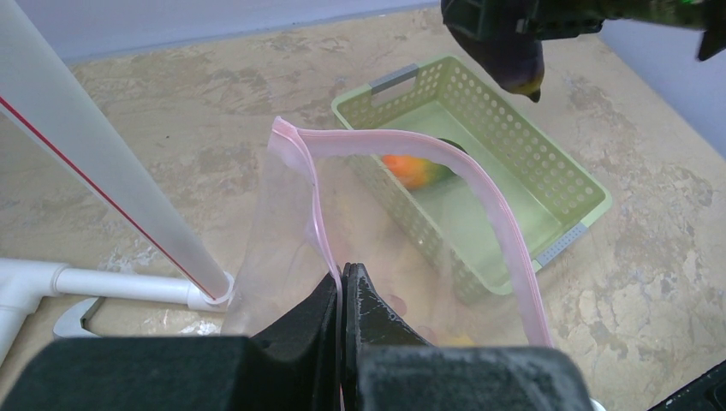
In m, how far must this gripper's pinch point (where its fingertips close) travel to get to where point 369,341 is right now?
0.073

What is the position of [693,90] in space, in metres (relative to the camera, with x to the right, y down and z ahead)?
(0.584, -0.212, 0.653)

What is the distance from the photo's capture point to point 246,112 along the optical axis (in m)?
0.524

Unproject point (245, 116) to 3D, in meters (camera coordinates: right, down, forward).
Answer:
(-0.175, -0.130, 0.520)

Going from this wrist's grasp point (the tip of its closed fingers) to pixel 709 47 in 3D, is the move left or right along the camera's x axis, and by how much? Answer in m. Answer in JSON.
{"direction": "right", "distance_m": 0.211}

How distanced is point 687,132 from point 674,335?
0.381 meters

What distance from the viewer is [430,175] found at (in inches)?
19.41

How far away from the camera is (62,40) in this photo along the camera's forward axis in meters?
0.532

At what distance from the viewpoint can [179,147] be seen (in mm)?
481

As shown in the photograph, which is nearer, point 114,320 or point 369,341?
point 369,341

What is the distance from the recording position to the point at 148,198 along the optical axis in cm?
19.3

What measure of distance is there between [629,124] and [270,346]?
28.73 inches

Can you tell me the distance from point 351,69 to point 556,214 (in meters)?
0.377

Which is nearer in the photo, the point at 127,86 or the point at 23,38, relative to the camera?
the point at 23,38

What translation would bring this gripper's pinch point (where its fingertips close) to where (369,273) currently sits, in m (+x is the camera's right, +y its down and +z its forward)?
(0.009, 0.051, 0.282)

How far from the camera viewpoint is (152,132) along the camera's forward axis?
1.599 feet

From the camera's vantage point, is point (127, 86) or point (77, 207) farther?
point (127, 86)

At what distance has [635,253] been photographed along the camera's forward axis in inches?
19.20

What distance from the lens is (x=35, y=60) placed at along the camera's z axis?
0.114 meters

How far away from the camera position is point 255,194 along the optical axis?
46.1cm

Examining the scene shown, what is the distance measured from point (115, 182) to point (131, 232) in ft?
0.976

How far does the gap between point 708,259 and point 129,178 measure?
26.31 inches

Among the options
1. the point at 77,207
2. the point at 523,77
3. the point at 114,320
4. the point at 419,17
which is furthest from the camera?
the point at 419,17

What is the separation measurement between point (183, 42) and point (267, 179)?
0.309 metres

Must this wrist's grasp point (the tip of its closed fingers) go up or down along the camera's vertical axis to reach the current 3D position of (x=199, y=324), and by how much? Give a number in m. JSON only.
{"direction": "down", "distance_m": 0.096}

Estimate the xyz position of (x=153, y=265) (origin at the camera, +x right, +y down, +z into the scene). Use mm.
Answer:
(-237, 63, 402)

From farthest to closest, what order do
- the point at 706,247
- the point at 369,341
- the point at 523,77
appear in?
the point at 706,247 → the point at 523,77 → the point at 369,341
